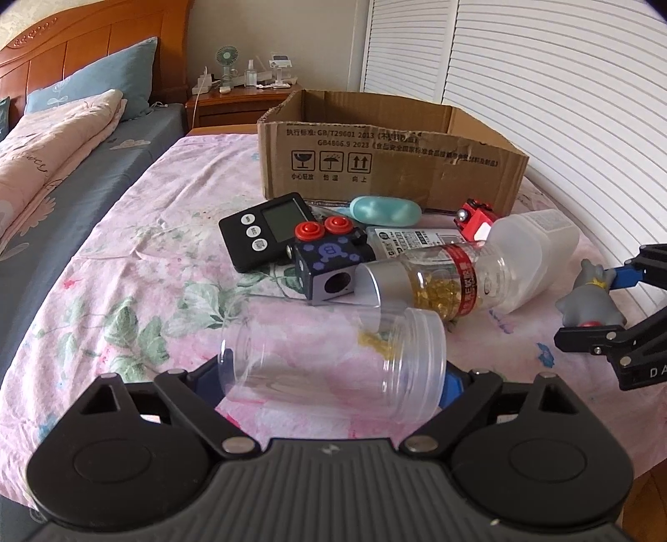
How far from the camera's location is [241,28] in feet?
3.417

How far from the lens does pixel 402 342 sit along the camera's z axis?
111 mm

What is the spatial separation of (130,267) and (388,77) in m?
1.252

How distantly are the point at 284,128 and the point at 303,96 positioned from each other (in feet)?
0.790

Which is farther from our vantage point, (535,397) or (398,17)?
(398,17)

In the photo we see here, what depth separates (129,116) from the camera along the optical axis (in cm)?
84.8

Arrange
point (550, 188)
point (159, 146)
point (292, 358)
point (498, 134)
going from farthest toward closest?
1. point (159, 146)
2. point (550, 188)
3. point (498, 134)
4. point (292, 358)

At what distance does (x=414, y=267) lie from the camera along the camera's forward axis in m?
0.162

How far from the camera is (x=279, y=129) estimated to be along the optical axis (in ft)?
0.764

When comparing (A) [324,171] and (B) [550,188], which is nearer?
(A) [324,171]

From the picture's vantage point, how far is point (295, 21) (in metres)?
1.080

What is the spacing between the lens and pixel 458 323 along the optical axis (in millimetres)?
188

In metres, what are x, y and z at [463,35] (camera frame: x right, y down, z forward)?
(0.349, -0.637, 0.561)

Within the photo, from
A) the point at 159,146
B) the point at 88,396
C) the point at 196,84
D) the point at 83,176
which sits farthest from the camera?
the point at 196,84

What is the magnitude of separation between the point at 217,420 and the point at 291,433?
0.075 m

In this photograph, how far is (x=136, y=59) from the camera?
2.585ft

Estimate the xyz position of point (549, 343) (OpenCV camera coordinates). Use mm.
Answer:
(157, 45, 177)

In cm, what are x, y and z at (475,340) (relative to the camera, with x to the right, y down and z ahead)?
(9.2, 3.8, 17.9)

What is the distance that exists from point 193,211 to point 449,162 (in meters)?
0.238

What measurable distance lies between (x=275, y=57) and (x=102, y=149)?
2.634 feet

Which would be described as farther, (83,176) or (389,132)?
(83,176)

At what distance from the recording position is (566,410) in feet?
0.219

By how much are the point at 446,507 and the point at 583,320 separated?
0.190 meters
